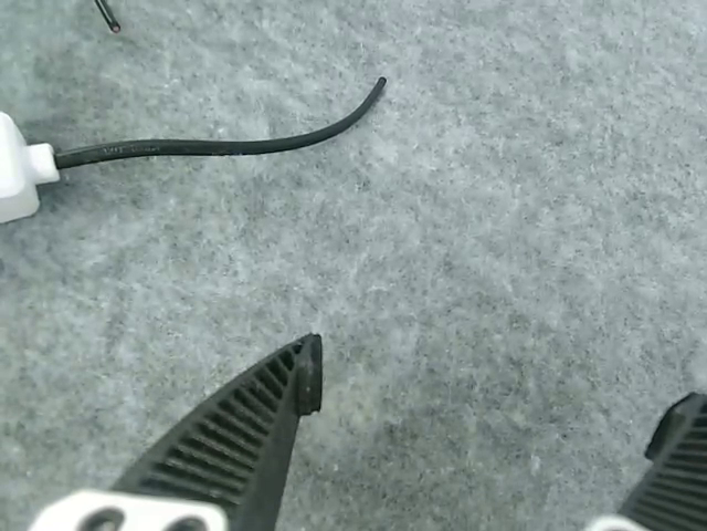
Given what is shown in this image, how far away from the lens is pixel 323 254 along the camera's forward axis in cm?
17.5

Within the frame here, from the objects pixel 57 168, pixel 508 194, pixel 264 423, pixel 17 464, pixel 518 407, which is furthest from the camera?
pixel 508 194

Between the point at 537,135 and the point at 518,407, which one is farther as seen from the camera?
the point at 537,135

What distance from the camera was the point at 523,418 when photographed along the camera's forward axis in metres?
0.174

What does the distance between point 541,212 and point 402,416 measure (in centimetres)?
10.3

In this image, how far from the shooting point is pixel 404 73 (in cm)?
21.2

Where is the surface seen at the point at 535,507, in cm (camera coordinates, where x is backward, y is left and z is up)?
(-16.5, -5.7, -8.0)

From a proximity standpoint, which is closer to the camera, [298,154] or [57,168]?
[57,168]

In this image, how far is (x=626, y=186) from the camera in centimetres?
22.3

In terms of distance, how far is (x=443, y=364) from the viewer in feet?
0.568

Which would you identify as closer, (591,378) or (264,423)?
(264,423)

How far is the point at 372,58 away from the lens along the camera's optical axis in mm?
210

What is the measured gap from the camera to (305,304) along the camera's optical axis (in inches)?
6.60

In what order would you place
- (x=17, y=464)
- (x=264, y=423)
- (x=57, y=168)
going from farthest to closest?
1. (x=57, y=168)
2. (x=17, y=464)
3. (x=264, y=423)

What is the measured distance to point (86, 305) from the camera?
0.493 feet

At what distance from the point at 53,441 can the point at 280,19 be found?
17.1 centimetres

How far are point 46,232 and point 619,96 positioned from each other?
24.8cm

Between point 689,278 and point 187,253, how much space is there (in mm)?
205

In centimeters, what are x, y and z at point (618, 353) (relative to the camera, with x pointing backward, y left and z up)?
(-19.3, -9.8, -3.4)

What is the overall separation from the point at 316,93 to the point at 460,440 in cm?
13.9

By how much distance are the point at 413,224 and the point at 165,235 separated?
3.46 inches

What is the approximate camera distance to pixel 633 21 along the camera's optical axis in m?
0.263

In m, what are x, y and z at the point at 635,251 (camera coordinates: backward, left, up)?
(-0.212, -0.115, 0.006)
